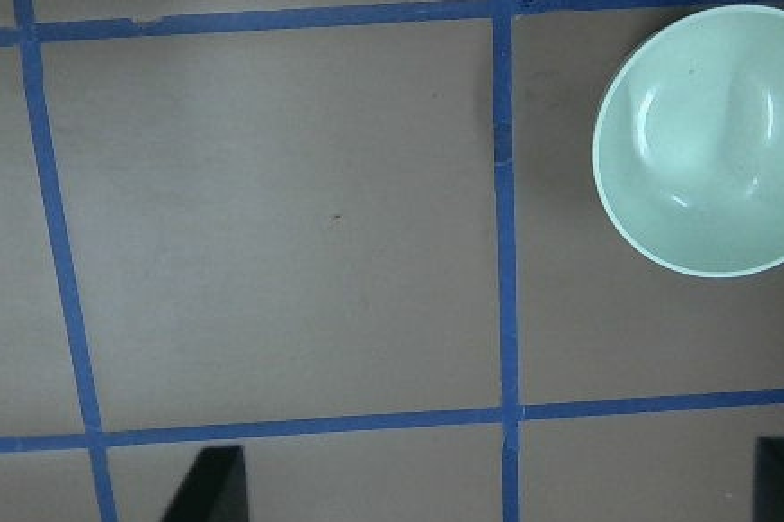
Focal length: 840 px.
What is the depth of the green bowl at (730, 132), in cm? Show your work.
Physical span: about 13.3 cm
Edge pixels: (730, 6), (730, 276)
Span in the image = 276 - 6 = 270 px
Depth = focal length * physical span / span in the image = 840 * 13.3 / 270 = 41.4 cm
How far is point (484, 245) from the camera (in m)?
0.470
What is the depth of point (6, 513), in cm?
50.4
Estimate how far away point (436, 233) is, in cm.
46.7
